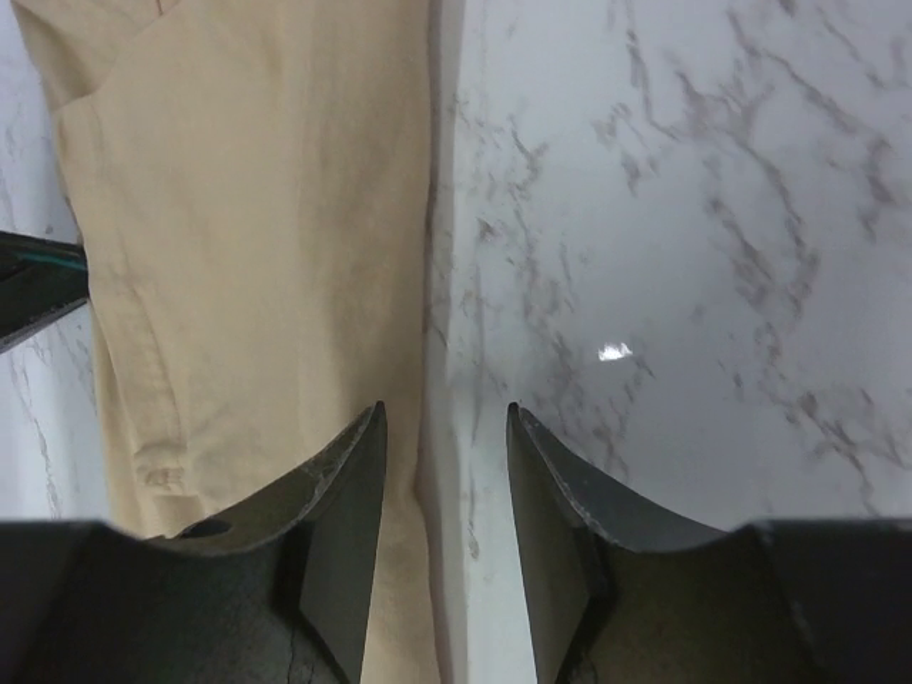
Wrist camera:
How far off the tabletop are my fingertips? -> About 1.5 cm.
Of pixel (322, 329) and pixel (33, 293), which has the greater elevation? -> Pixel (33, 293).
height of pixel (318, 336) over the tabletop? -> About 1.8 cm.
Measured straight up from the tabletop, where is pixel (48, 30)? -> About 1.8 cm.
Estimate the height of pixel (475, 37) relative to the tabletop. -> About 0.0 cm.
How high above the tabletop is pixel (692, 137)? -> About 0.0 cm.
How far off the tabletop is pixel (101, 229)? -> About 1.6 cm.
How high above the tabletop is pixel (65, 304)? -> About 3.1 cm.
